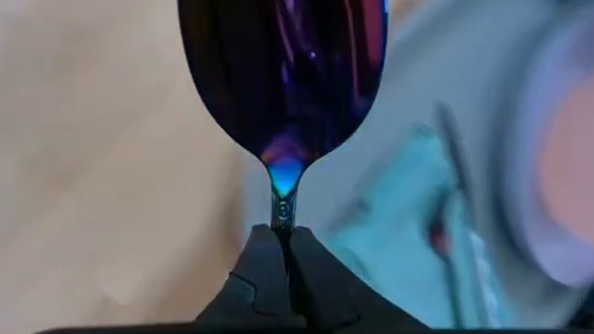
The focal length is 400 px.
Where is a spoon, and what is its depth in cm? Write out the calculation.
Pixel: (283, 47)
Endpoints: (203, 100), (373, 100)
Size in the image = 373 - 203 = 170 px
Real size ≈ 4.3 cm
Depth = focal length · real size / size in the image = 400 · 4.3 / 170 = 10.1 cm
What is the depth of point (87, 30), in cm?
19.1
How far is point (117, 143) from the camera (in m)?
0.204
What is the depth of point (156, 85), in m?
0.210
